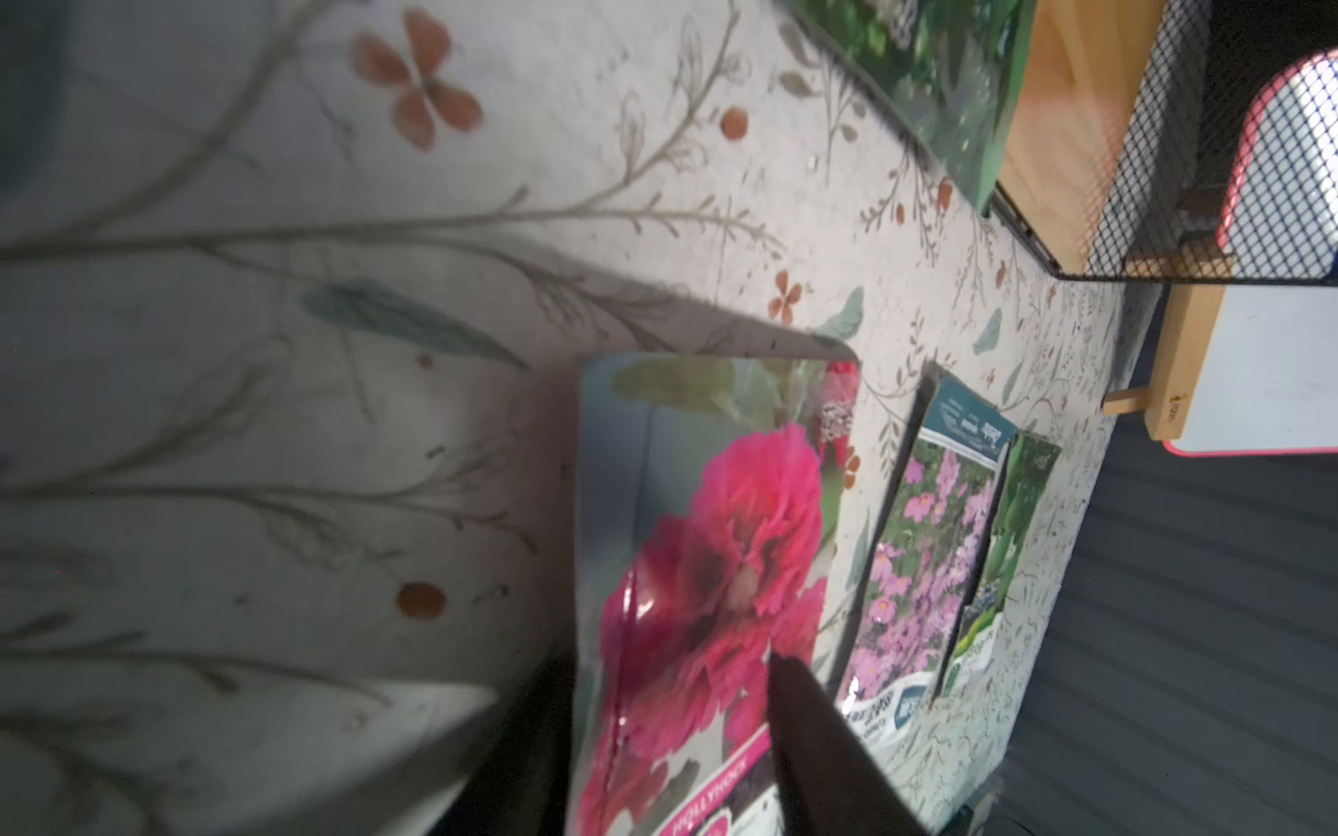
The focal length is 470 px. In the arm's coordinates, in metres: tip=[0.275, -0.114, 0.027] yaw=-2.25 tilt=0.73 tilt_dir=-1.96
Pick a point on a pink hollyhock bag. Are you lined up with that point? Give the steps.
Pink hollyhock bag: pixel (676, 602)
Where the gripper would land if it went straight down: (639, 654)
Gap right in the picture ≈ 0.011 m
Gap up in the picture ≈ 0.007 m
Picture right, in the arm's axes = (cos(yaw), sin(yaw)) = (cos(-2.25), sin(-2.25)) = (-0.628, -0.778)
Picture up, in the arm's axes = (-sin(yaw), cos(yaw)) = (0.778, -0.628)
Move = gap right × picture right + gap up × picture up = 0.011 × (-0.628, -0.778) + 0.007 × (0.778, -0.628) = (-0.001, -0.013) m
Target = tip + move = (0.275, -0.114) + (-0.001, -0.013) = (0.274, -0.127) m
Length of the move = √((-0.001)² + (-0.013)²) = 0.013 m
Lined up (within 0.02 m)? 0.013 < 0.02, so yes
